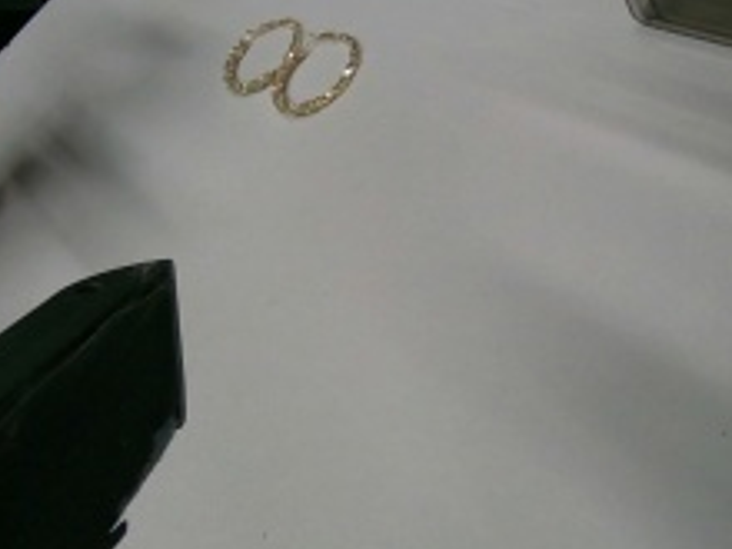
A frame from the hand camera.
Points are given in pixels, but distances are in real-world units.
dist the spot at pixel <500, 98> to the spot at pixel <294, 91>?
roughly 10.6 cm
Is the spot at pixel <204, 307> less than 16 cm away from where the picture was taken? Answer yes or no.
no
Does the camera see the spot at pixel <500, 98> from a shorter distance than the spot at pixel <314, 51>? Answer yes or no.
yes
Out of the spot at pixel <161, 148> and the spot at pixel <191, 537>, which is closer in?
the spot at pixel <191, 537>
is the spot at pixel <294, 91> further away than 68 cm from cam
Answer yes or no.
no
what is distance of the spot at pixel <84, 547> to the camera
roughly 6.7 cm
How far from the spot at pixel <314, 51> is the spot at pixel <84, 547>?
roughly 27.7 cm
